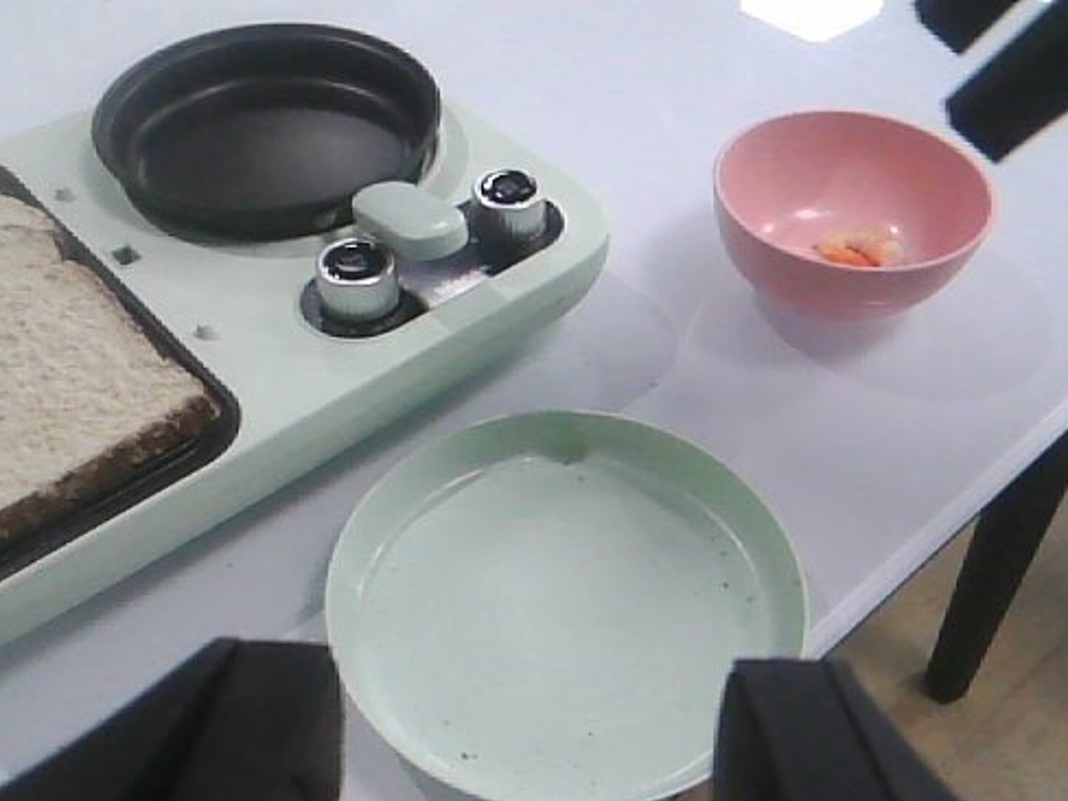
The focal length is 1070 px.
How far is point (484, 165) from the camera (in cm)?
53.5
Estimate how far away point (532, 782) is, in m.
0.379
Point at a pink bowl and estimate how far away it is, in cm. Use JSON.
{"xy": [802, 176], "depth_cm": 57.7}
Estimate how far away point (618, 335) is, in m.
0.542
